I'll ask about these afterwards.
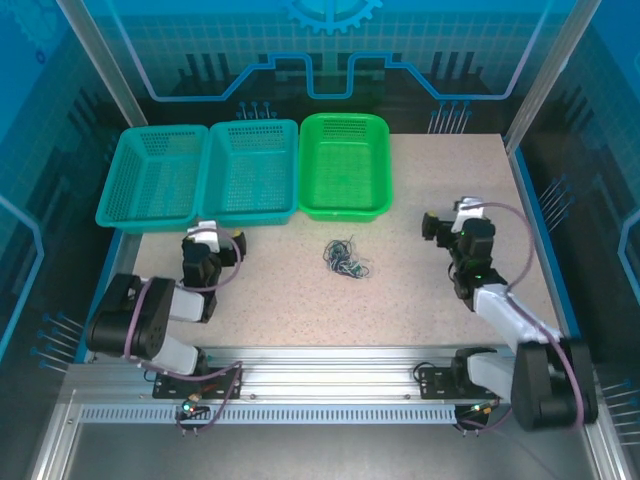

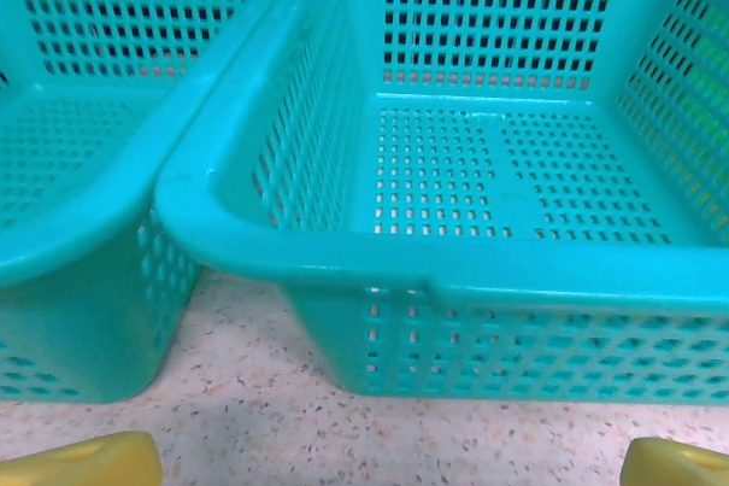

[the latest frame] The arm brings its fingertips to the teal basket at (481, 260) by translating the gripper two centimetres to the right, four centimetres up and two centimetres forward.
